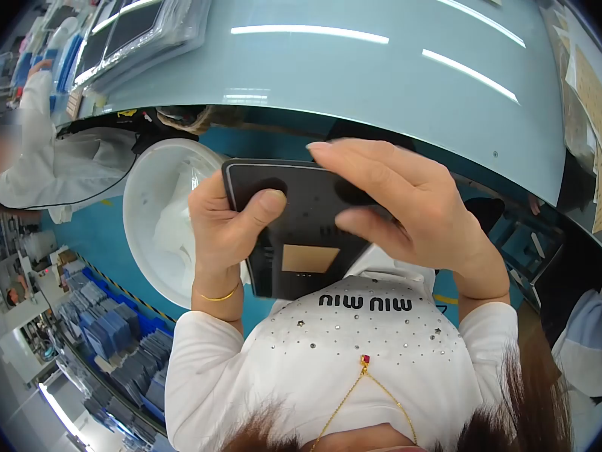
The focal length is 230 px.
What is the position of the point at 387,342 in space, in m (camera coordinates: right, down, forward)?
(0.086, 0.115, 0.196)

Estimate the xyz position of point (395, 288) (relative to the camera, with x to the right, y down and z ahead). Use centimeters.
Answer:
(11.1, 7.3, 25.0)

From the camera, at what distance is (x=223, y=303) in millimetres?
282

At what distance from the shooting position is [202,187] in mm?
154

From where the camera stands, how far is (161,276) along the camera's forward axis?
0.700 metres

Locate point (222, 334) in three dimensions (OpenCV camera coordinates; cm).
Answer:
(-10.3, 14.1, 26.8)

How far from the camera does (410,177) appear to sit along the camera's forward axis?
0.125 m

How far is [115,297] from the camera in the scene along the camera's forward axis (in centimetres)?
162.1

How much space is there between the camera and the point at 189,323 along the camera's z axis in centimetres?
25.8

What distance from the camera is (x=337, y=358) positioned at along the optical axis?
0.183 meters

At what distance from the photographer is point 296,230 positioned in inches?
12.29

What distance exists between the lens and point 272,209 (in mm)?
155
